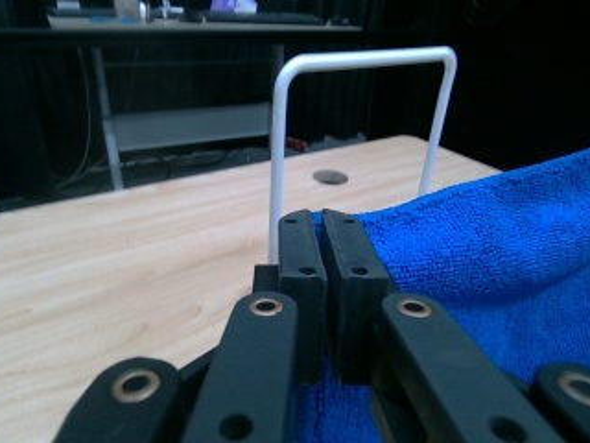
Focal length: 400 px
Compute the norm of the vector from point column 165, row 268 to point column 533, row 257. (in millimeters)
300 mm.
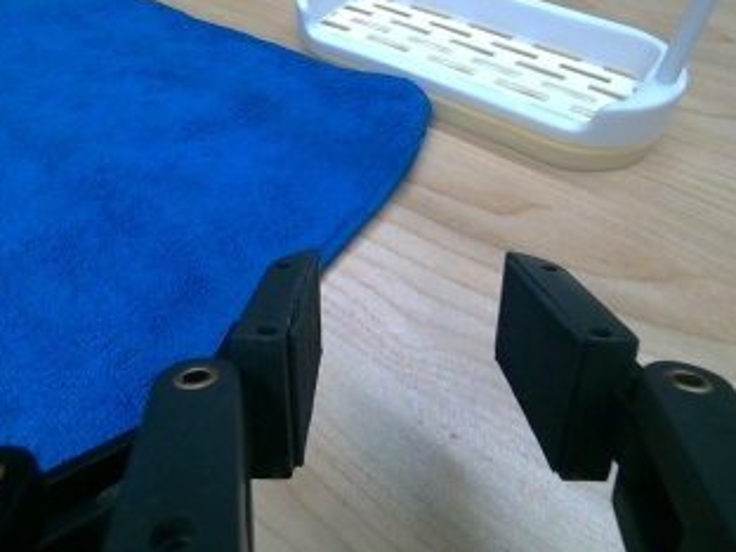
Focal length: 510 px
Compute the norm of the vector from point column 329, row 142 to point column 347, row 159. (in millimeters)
12 mm.
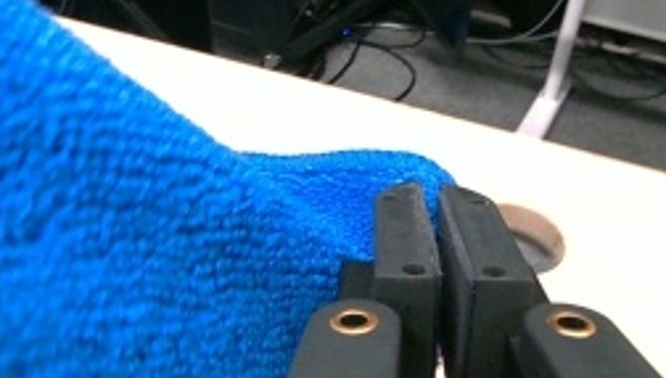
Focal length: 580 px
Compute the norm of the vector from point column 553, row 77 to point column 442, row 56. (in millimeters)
398 mm.
